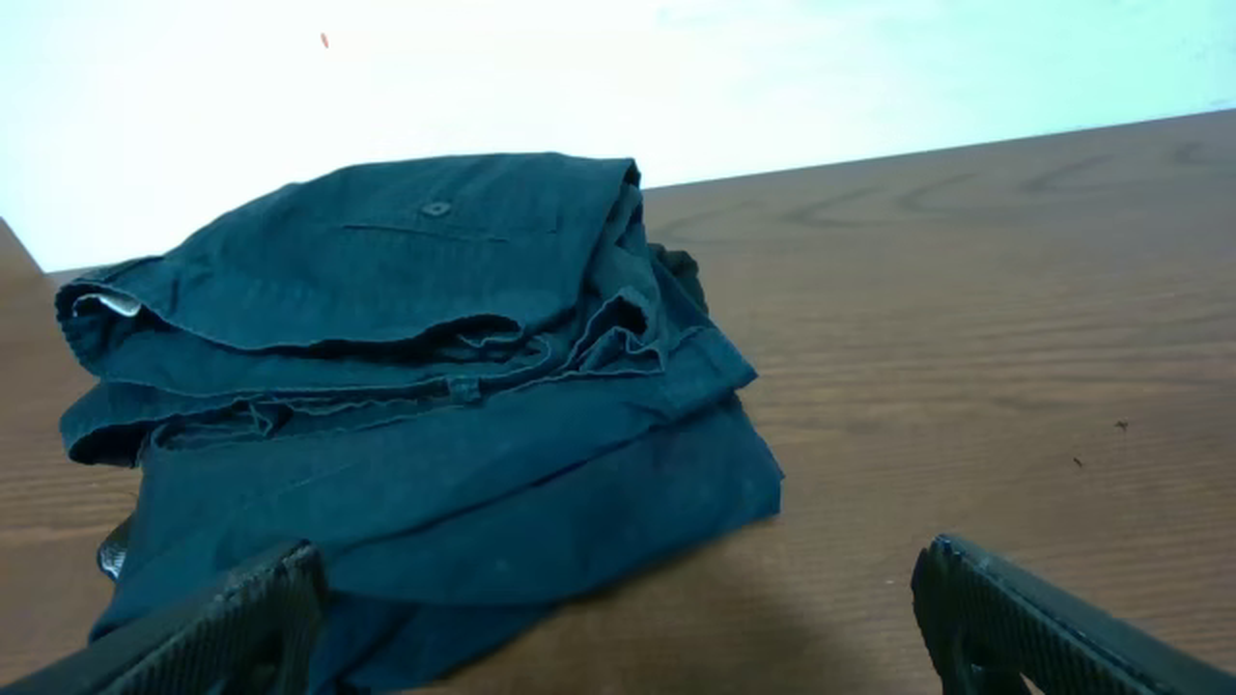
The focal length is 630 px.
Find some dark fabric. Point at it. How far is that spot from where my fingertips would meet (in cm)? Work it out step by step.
Where the fingertips would meet: at (616, 570), depth ~ 9.5 cm
Dark fabric: at (418, 369), depth ~ 24.5 cm
Forward = object depth - fingertip depth = 24.5 - 9.5 = 15.0 cm
Right of the fingertips ~ -7.9 cm
Down from the fingertips ~ -2.5 cm
Straight-line distance = sqrt(forward**2 + right**2 + down**2) = sqrt(15.0**2 + (-7.9)**2 + (-2.5)**2) = 17.1 cm
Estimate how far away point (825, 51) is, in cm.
53.0
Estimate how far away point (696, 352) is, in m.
0.258
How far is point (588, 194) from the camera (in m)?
0.344
